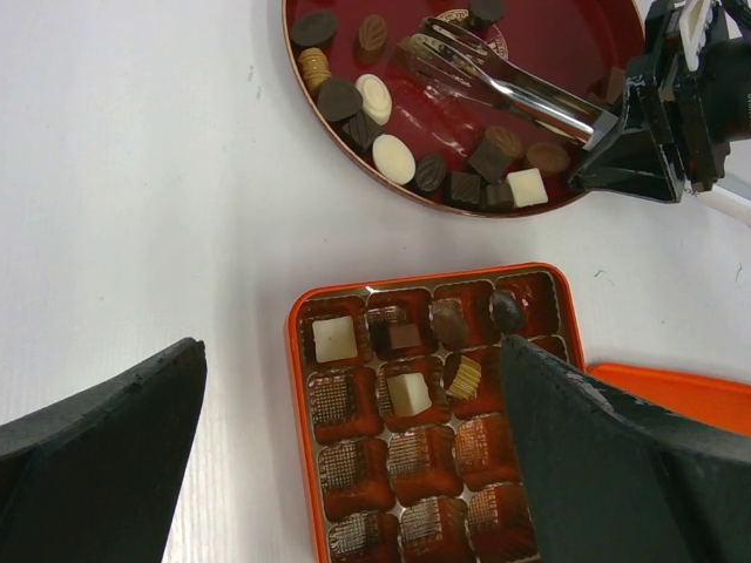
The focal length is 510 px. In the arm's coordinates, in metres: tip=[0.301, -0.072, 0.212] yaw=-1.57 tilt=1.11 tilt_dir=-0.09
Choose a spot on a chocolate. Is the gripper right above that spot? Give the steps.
Chocolate: at (313, 29)
Where the gripper would land: (305, 371)
Error right in the image: about 0.003 m
Error up in the image: about 0.245 m
Image right, in the arm's axes = (cos(yaw), sin(yaw)) = (cos(-1.57), sin(-1.57)) = (0.001, -1.000)
Image up, in the arm's axes = (-sin(yaw), cos(yaw)) = (1.000, 0.001)
Move = error right * image right + error up * image up = 0.003 * (0.001, -1.000) + 0.245 * (1.000, 0.001) = (0.245, -0.003) m
Goal = tip + move = (0.301, -0.072) + (0.245, -0.003) = (0.546, -0.075) m
Distance to move = sqrt(0.245^2 + (-0.003)^2) = 0.245 m
Lined up (within 0.02 m)? 0.245 >= 0.02, so no
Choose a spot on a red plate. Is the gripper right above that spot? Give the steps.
Red plate: at (566, 38)
Where the gripper would land: (305, 371)
Error right in the image: about 0.221 m
Error up in the image: about 0.282 m
Image right, in the arm's axes = (cos(yaw), sin(yaw)) = (cos(-1.57), sin(-1.57)) = (0.001, -1.000)
Image up, in the arm's axes = (-sin(yaw), cos(yaw)) = (1.000, 0.001)
Move = error right * image right + error up * image up = 0.221 * (0.001, -1.000) + 0.282 * (1.000, 0.001) = (0.282, -0.221) m
Goal = tip + move = (0.301, -0.072) + (0.282, -0.221) = (0.583, -0.293) m
Distance to move = sqrt(0.282^2 + (-0.221)^2) = 0.358 m
Lined up (within 0.02 m)? 0.358 >= 0.02, so no
